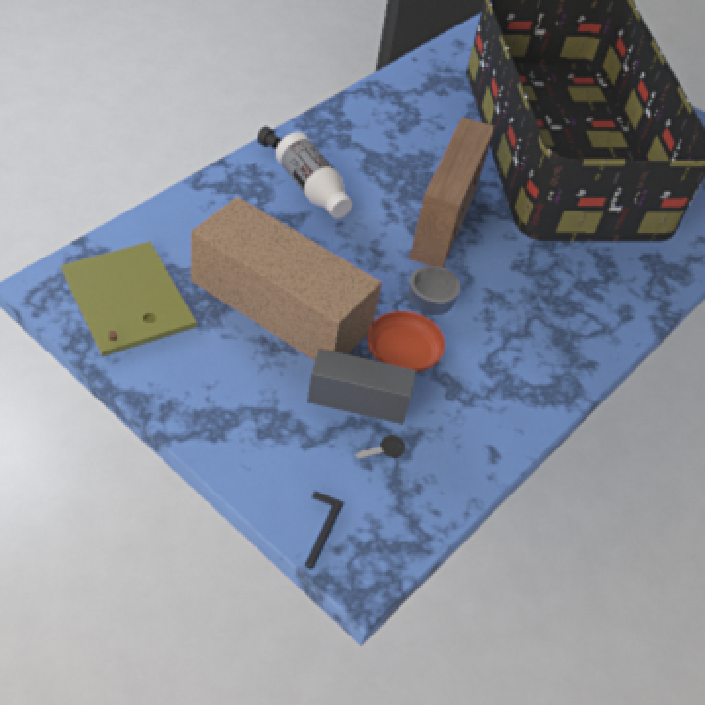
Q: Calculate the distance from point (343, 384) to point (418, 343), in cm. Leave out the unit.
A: 13.8
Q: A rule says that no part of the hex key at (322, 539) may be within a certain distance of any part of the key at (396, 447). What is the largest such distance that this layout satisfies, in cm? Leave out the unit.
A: 5.6
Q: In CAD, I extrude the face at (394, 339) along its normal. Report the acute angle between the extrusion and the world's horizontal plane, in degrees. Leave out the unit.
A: 89
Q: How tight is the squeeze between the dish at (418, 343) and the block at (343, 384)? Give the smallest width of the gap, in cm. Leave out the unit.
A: 2.4
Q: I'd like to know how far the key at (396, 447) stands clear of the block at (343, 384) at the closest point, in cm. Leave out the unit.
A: 1.7
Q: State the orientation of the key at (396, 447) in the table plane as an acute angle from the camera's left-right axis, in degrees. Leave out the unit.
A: 39
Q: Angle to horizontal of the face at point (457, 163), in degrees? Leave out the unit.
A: 0
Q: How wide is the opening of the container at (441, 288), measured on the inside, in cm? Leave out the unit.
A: 4.9
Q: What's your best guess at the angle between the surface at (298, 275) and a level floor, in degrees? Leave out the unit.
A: 0
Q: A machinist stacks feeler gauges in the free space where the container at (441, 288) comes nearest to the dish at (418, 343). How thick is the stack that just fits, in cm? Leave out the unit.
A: 1.9
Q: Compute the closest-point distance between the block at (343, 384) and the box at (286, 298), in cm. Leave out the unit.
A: 1.4
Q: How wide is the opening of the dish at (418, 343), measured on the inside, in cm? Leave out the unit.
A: 8.1
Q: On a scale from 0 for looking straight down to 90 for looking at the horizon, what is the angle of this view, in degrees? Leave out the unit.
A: 41
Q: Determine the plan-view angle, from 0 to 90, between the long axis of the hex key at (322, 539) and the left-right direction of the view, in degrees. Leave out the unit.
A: 69
